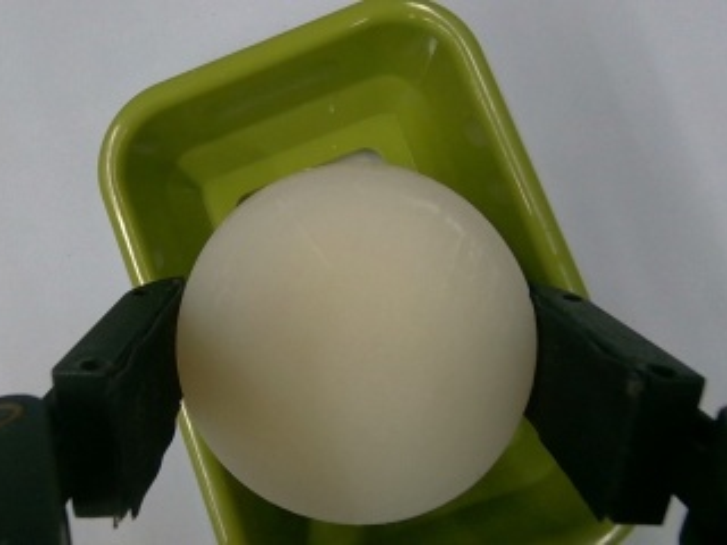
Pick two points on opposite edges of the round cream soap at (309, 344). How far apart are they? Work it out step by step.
True span ≈ 5.5 cm
Edge pixels: (178, 344), (535, 344)
Apparent span = 535 − 178 = 357 px
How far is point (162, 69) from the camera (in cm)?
15.2
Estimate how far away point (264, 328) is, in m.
0.070
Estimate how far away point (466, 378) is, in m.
0.069
